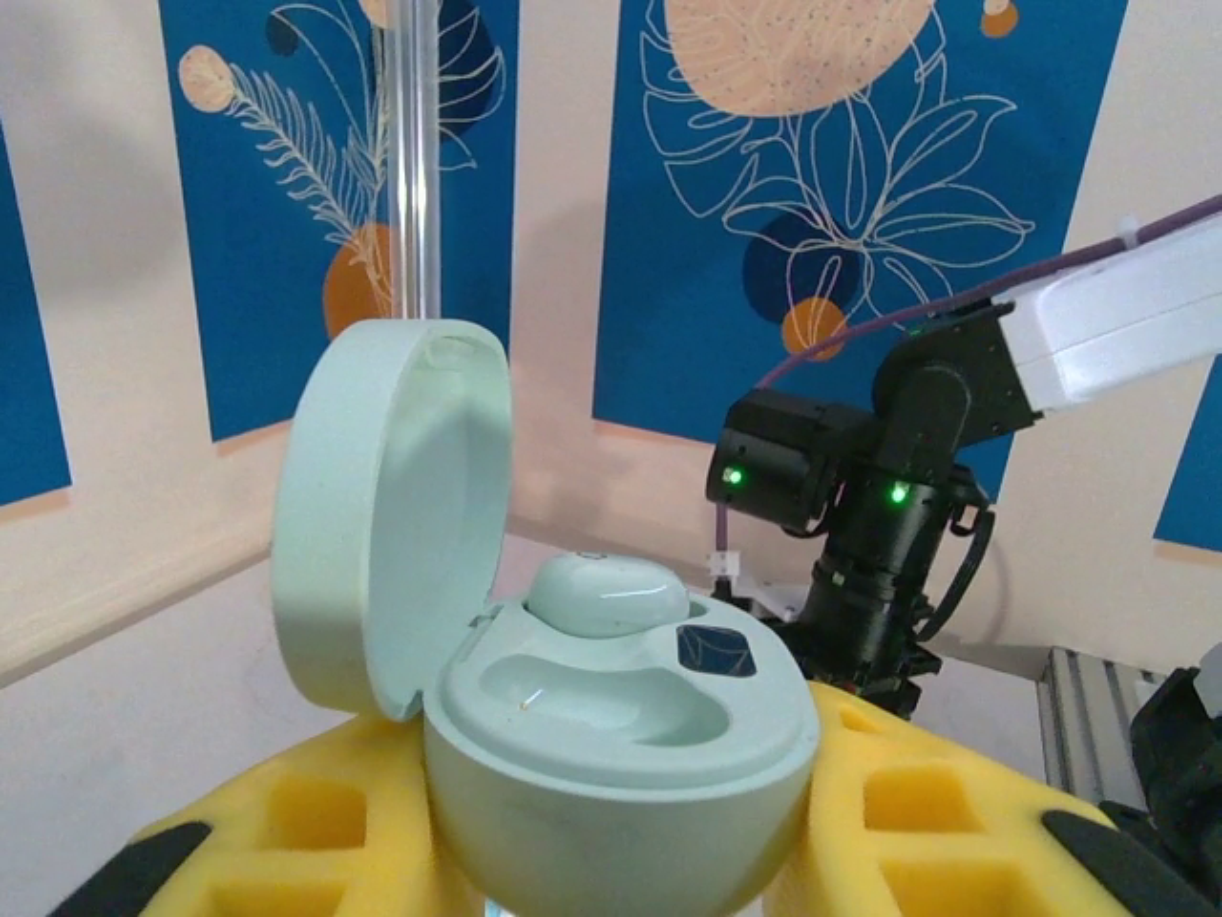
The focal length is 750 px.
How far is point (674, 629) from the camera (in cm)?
9.2
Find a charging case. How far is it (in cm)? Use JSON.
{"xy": [617, 772], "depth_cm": 6.2}
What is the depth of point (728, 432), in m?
0.42
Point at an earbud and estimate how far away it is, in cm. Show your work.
Location: (587, 593)
Edges: (607, 556), (607, 637)
Size in the image = 637 − 556 = 81 px
Real size ≈ 1.0 cm
Depth = focal length × real size ÷ size in the image = 750 × 1.0 ÷ 81 = 9.3 cm
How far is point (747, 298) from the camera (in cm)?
73.6
